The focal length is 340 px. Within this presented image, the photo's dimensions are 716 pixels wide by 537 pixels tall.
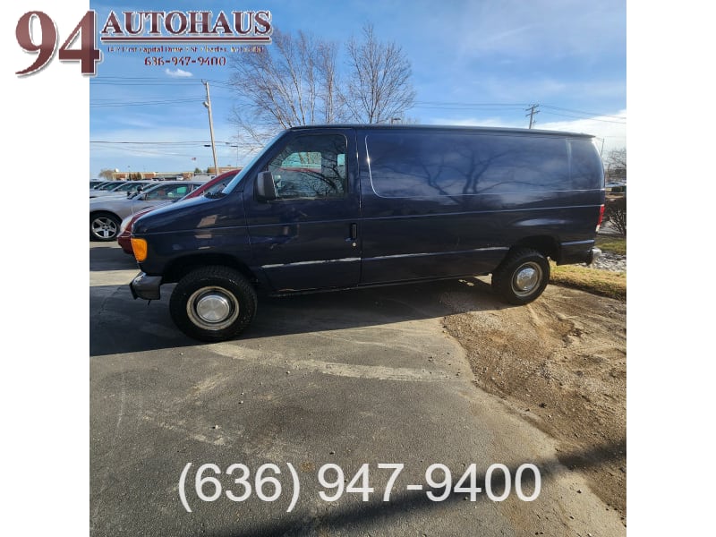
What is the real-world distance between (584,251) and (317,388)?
13.0 feet

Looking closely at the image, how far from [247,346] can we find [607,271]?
6632 millimetres

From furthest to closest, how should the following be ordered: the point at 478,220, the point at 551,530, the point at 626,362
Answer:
the point at 478,220 → the point at 626,362 → the point at 551,530

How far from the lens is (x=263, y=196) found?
320 centimetres

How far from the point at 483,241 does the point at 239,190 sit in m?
2.81

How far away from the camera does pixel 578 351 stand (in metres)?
3.31

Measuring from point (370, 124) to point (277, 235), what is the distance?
1.54 metres

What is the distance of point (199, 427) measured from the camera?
234 cm

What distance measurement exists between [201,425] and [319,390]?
85 centimetres

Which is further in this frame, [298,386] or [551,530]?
[298,386]

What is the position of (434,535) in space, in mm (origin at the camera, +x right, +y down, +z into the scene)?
(365, 1276, 1633)

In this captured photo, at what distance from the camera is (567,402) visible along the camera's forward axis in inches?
102

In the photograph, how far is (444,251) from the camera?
13.1 feet

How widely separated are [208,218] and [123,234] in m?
3.98

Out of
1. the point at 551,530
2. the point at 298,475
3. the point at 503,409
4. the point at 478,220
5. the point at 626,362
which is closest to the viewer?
the point at 551,530

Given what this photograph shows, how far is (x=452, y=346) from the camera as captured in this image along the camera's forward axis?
342 cm

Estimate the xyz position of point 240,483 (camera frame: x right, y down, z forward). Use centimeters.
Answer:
(-66, 122, 193)

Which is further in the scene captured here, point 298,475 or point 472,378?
point 472,378

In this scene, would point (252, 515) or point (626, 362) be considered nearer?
point (252, 515)

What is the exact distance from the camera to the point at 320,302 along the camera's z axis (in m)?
4.57

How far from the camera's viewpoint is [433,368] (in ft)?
9.96

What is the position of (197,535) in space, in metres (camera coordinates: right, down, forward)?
(-0.77, 1.28, 1.64)

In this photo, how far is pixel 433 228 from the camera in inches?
152
